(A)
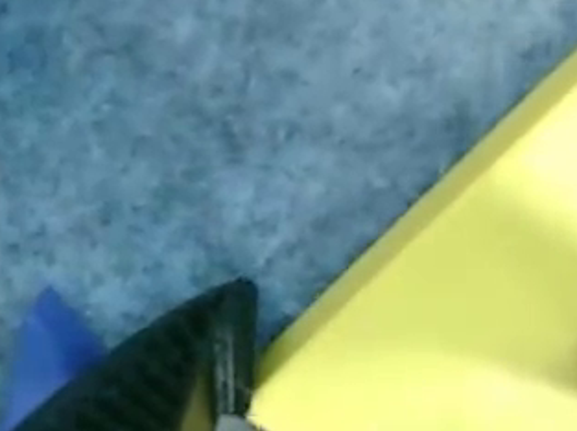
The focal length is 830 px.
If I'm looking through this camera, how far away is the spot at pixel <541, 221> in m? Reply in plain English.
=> Depth: 0.103 metres.
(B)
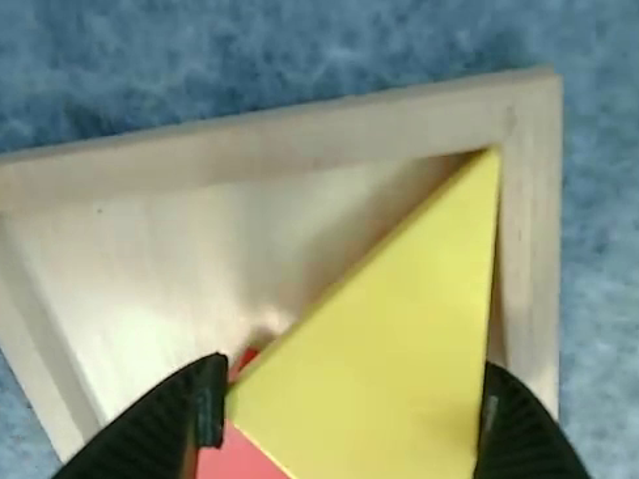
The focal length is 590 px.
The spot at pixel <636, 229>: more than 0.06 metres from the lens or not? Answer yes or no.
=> Yes
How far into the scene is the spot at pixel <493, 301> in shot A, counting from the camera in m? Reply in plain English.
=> Maybe 0.108 metres.
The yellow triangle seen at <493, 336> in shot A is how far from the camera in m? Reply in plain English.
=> 0.110 metres.
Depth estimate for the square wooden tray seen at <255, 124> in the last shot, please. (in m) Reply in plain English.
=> I'd estimate 0.103 metres.
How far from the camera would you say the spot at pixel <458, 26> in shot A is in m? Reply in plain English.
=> Around 0.100 metres.
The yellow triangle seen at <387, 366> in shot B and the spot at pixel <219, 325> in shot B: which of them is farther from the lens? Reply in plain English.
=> The spot at pixel <219, 325> in shot B is the farther one.
